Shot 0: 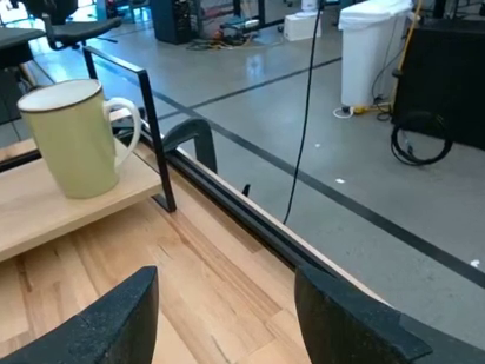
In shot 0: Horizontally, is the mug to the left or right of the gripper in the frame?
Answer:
Left.
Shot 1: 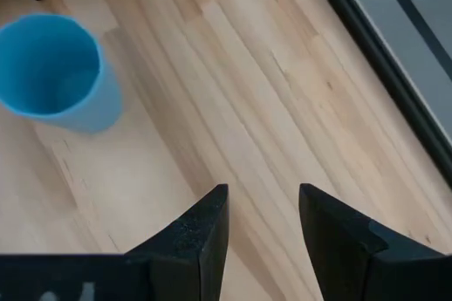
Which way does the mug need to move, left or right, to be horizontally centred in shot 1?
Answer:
Right.
